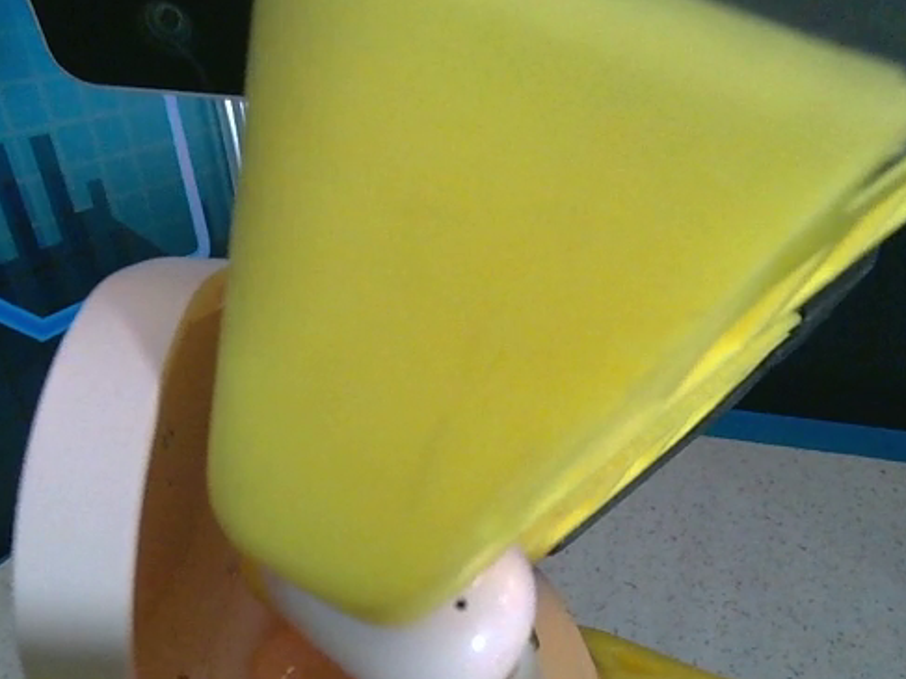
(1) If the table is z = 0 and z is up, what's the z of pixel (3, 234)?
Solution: Its height is 9.1 in.
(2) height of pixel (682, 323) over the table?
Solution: Its height is 12.5 in.
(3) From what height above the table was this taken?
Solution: The camera is at 13.0 in.
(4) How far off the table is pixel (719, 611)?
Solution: It's 0.0 in up.
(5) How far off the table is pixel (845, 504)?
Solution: It's 0.0 in up.
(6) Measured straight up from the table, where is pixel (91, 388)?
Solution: Its height is 12.3 in.
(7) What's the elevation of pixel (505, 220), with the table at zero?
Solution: Its height is 12.7 in.
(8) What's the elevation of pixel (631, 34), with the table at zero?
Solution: It's 13.0 in up.
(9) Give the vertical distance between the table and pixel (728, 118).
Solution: Its height is 12.8 in.
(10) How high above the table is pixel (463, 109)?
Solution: It's 12.9 in up.
